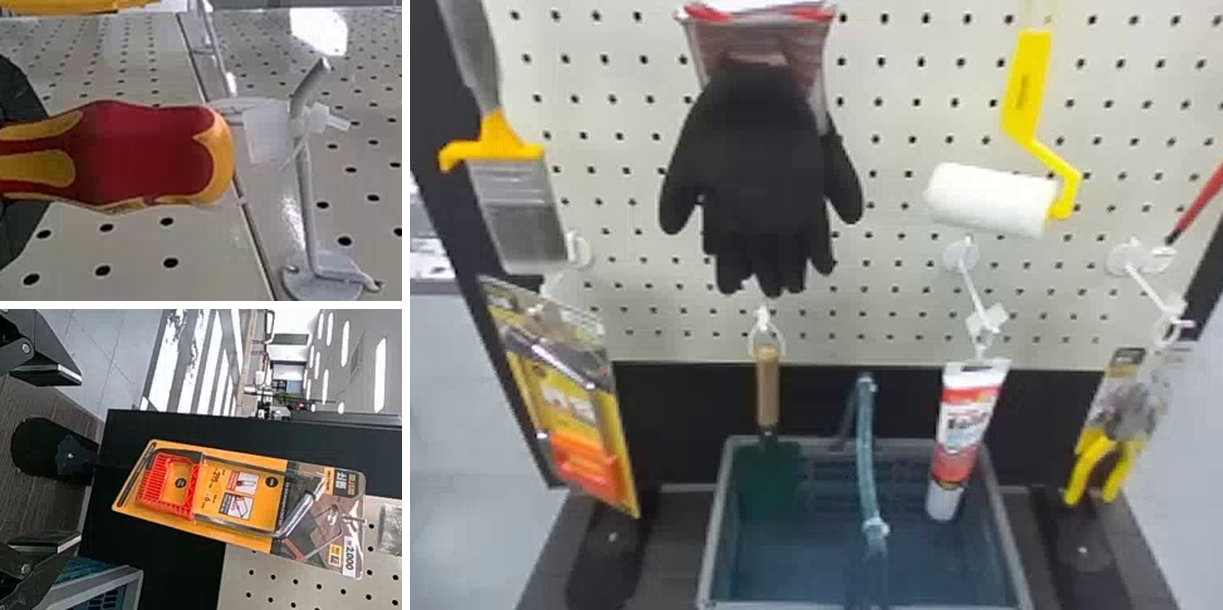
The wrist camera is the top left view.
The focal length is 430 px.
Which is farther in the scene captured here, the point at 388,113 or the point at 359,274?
the point at 388,113

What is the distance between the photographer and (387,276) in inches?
6.92

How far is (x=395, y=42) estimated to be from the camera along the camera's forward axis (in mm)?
493

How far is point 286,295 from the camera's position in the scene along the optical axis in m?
0.170

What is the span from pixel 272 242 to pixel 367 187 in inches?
2.90

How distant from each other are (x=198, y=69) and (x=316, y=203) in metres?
0.228

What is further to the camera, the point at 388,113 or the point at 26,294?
the point at 388,113

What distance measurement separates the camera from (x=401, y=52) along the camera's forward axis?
45.5 cm

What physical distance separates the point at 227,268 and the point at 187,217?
0.132ft

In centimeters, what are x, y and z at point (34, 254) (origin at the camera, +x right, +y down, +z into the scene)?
(-7.4, 4.7, 19.8)

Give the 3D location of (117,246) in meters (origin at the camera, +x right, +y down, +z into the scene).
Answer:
(-0.038, 0.045, 0.201)

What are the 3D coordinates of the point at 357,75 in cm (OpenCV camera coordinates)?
(14.8, -7.1, 39.4)

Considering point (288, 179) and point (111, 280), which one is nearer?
point (111, 280)

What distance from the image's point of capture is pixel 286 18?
1.983 ft

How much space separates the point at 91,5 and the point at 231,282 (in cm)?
19.5

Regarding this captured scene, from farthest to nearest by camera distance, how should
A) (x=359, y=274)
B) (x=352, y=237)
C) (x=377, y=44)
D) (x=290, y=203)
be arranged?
(x=377, y=44)
(x=290, y=203)
(x=352, y=237)
(x=359, y=274)

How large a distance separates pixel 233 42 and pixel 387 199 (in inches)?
12.88

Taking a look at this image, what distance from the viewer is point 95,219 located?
0.219 m

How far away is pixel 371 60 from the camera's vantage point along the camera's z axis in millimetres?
433

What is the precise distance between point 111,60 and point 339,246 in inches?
12.85

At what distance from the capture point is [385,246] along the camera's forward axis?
19.2 centimetres

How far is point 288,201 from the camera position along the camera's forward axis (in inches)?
8.90

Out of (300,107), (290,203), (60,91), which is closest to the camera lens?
(300,107)
